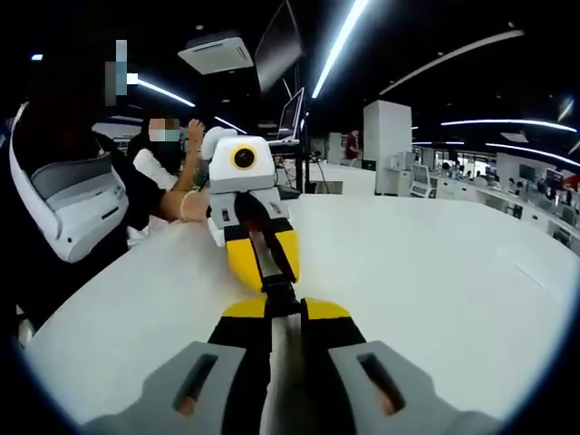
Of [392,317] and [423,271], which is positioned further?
[423,271]

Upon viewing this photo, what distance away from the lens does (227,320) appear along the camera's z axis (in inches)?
3.11

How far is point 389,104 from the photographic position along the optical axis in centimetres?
395.9

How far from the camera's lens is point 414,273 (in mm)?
170

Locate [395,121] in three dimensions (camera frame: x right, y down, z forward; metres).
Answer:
(2.837, -2.523, 4.077)

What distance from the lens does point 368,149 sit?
484.2cm

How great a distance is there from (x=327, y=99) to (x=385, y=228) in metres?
5.58

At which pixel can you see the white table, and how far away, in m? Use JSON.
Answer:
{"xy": [435, 272], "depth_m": 0.164}

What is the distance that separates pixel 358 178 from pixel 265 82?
1.45 m

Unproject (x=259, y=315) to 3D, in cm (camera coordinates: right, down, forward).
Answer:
(-1.5, 5.0, 8.5)

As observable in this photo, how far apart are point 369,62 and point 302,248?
3977mm

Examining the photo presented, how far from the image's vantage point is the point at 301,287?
0.17 m

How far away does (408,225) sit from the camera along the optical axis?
317 millimetres

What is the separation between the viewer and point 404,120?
13.275 feet

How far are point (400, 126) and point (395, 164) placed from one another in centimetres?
122.5

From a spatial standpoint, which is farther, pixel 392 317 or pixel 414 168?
pixel 414 168

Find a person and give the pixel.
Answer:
(63, 199)

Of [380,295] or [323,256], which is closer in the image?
[380,295]

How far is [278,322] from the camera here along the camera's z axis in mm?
125

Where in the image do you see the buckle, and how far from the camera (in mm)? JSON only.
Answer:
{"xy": [279, 292], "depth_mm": 132}
